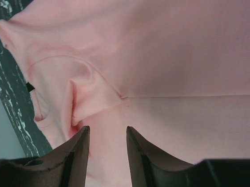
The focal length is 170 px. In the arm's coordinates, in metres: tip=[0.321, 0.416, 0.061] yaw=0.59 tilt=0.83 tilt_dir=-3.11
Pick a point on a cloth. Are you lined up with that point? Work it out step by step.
Cloth: at (179, 53)
Spot straight below the gripper: (134, 114)
Error right in the image ≈ 0.035 m
Error up in the image ≈ 0.063 m
Image right, in the arm's axes = (cos(yaw), sin(yaw)) = (cos(0.59), sin(0.59)) = (0.831, 0.556)
Image up, in the arm's axes = (-sin(yaw), cos(yaw)) = (-0.556, 0.831)
Move = error right · image right + error up · image up = 0.035 · (0.831, 0.556) + 0.063 · (-0.556, 0.831) = (-0.006, 0.072) m
Target = tip + move = (0.321, 0.416) + (-0.006, 0.072) = (0.315, 0.488) m
Length of the move = √((-0.006)² + 0.072²) = 0.072 m
Lined up (within 0.02 m)? 0.072 ≥ 0.02, so no
